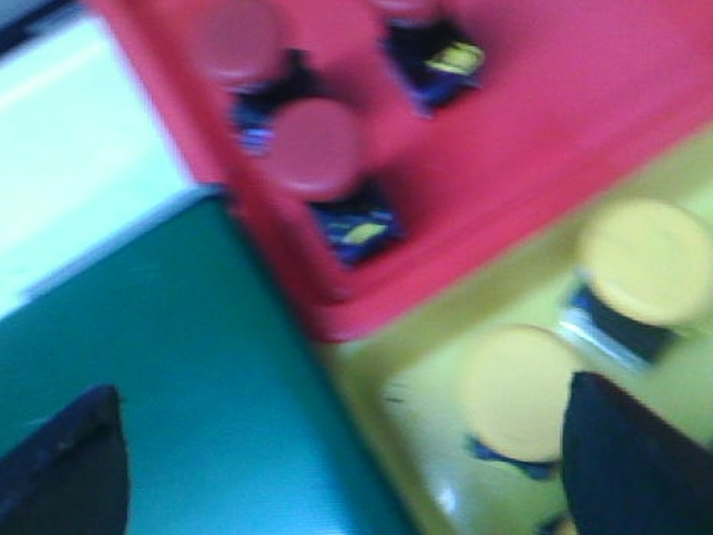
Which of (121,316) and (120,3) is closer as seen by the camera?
(121,316)

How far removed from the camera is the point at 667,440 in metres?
0.094

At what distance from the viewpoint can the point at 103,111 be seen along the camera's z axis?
37.2cm

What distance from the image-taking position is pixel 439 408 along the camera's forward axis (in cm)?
29.9

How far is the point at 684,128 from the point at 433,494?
0.166 metres

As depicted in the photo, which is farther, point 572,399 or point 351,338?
point 351,338

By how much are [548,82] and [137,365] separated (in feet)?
0.693

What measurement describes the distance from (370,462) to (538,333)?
6.4 cm

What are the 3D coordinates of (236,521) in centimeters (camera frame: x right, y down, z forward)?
(-3.6, 7.6, 23.0)

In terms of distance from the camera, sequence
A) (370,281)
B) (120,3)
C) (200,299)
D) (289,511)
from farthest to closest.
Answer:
(120,3), (370,281), (200,299), (289,511)

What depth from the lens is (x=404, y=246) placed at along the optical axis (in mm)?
321

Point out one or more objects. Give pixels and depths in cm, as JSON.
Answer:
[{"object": "red tray", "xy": [589, 19], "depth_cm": 33.9}]

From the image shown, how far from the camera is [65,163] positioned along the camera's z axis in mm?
365

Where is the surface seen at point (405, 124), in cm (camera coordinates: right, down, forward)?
(2.2, -6.4, 33.9)

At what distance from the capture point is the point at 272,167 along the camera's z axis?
0.256 metres

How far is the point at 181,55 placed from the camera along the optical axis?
0.368 meters

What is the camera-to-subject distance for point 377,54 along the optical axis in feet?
1.157

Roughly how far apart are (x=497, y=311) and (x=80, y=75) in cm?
24.0
